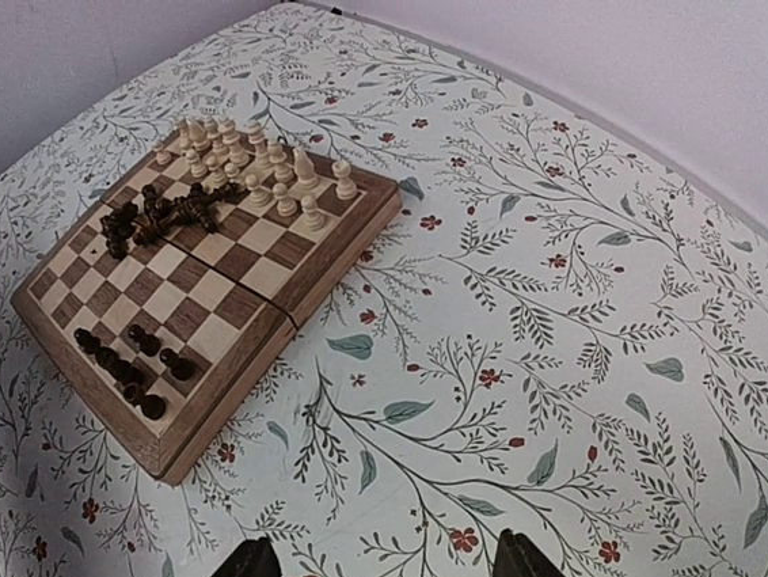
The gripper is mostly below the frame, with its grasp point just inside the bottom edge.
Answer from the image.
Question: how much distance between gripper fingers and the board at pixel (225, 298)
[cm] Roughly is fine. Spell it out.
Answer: Twenty-seven centimetres

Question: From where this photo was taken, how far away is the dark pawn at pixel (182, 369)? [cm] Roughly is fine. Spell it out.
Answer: Twenty-nine centimetres

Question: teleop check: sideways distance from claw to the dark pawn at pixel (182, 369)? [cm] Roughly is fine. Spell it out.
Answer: Thirteen centimetres to the left

